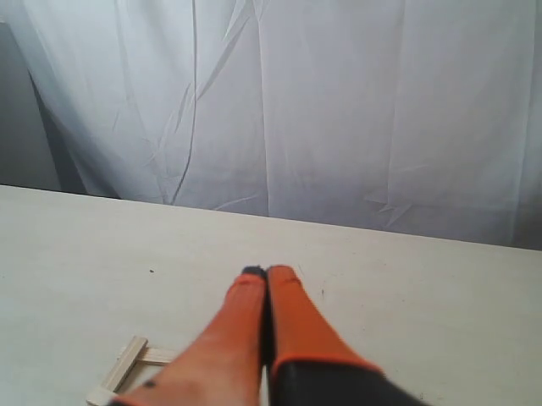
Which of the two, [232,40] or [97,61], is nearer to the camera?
[232,40]

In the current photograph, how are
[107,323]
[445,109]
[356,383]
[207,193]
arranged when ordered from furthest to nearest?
1. [207,193]
2. [445,109]
3. [107,323]
4. [356,383]

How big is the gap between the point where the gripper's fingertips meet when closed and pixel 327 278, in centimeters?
52.1

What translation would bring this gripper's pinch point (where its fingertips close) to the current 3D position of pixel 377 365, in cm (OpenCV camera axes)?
(12.4, 17.5, 36.3)

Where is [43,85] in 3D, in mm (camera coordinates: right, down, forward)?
(-525, -234, 979)

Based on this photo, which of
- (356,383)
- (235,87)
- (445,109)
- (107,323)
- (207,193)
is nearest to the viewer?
(356,383)

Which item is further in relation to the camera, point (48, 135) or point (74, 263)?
point (48, 135)

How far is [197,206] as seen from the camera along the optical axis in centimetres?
100.2

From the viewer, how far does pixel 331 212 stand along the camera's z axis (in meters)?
0.877

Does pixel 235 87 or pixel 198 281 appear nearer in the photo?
pixel 198 281

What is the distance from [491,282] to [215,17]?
2.083 ft

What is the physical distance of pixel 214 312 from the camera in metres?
0.564

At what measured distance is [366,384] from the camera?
0.065 meters

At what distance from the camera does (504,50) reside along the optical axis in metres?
0.644

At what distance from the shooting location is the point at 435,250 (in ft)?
2.227

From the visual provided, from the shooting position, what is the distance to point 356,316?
552 millimetres

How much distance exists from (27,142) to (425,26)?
0.954 metres

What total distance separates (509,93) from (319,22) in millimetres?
326

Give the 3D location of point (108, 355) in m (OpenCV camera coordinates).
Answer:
(-0.192, 0.203, 0.502)

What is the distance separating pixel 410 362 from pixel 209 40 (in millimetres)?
634

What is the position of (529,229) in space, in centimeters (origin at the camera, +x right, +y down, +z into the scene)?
(46.6, 7.9, 75.6)

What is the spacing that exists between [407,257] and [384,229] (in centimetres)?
19.0

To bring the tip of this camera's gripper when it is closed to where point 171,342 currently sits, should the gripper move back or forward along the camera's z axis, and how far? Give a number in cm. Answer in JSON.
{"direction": "forward", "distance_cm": 39.8}

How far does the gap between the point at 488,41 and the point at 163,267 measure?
612mm

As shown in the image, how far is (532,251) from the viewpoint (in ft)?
2.190

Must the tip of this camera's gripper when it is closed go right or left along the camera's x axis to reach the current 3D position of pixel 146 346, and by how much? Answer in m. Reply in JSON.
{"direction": "left", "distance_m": 0.150}

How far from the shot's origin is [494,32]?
639 mm
